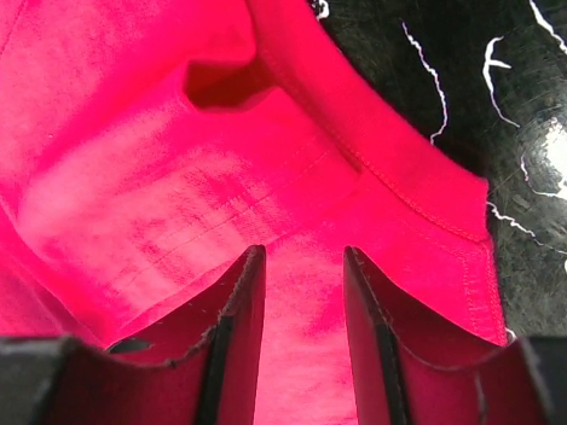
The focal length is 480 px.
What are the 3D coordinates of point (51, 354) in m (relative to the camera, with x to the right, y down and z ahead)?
(-0.017, 0.010, 0.035)

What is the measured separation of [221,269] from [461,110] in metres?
0.12

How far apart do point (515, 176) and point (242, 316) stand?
0.10 meters

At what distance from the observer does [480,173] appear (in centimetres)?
14.9

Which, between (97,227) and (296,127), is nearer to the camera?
(296,127)

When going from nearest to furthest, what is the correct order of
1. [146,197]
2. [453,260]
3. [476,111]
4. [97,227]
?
[476,111]
[453,260]
[146,197]
[97,227]

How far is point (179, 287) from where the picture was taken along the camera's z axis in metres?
0.23

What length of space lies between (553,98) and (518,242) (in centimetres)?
5.1

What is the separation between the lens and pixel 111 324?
0.861 feet

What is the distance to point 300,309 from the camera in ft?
0.69

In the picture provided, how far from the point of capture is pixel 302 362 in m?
0.23

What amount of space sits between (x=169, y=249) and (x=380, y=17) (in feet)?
0.44

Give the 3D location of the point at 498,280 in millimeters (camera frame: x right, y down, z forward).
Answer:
(78, 25, 168)

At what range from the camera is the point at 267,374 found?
9.54 inches

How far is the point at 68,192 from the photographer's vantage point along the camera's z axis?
0.20 meters

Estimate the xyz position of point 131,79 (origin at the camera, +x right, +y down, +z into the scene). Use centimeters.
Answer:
(-5.5, -4.8, 17.2)

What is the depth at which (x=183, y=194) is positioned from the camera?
0.633ft

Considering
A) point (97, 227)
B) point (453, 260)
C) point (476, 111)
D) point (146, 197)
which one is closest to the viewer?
point (476, 111)

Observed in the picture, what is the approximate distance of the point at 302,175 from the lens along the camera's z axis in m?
0.17

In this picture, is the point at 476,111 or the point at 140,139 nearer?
the point at 476,111

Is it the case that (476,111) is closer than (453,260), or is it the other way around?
(476,111)

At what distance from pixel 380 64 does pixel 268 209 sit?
68 mm

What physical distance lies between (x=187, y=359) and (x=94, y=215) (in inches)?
6.45
